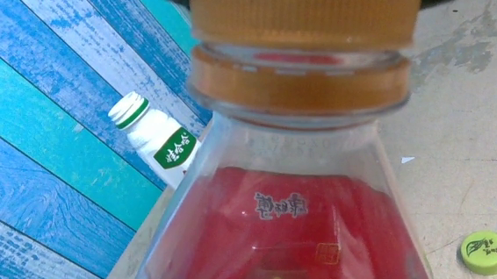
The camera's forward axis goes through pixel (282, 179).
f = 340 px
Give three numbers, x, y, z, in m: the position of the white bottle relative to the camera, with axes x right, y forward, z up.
-0.119, 0.340, 0.036
